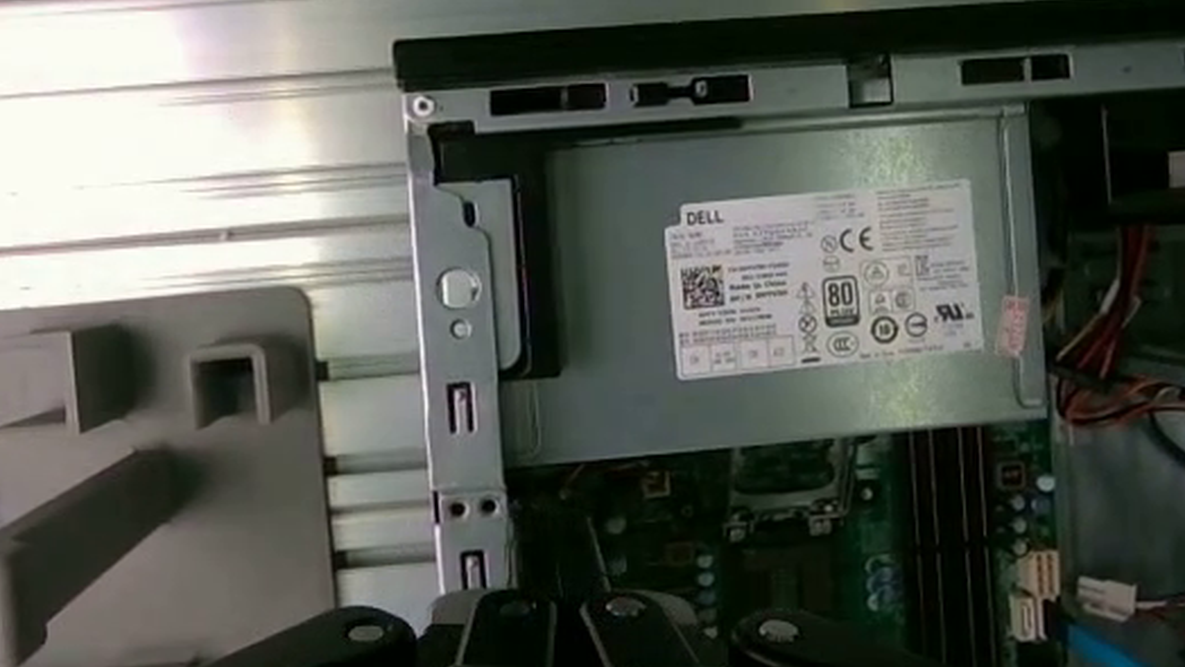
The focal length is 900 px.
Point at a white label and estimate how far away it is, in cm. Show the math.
Position in the image: (792, 281)
Opposite edges: (670, 293), (976, 266)
Apparent span = sqrt((976 - 670)^2 + (293 - 266)^2) = 307 px
Real span: about 7.7 cm
Distance = focal length * real span / apparent span = 900 * 7.7 / 307 = 22.6 cm
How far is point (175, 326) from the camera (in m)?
0.365
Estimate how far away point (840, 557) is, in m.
0.364
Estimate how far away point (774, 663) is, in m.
0.100
